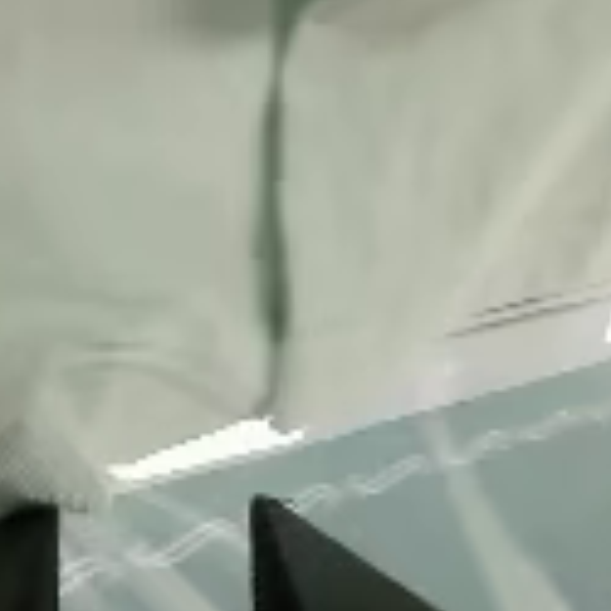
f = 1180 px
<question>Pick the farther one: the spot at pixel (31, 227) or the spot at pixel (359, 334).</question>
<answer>Farther: the spot at pixel (359, 334)</answer>
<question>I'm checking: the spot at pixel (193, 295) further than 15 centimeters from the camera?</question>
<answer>Yes.</answer>
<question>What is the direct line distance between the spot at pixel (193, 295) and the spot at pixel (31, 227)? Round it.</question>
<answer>The distance is about 4 centimeters.</answer>
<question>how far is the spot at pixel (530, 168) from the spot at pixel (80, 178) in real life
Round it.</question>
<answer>Looks like 13 centimeters.</answer>
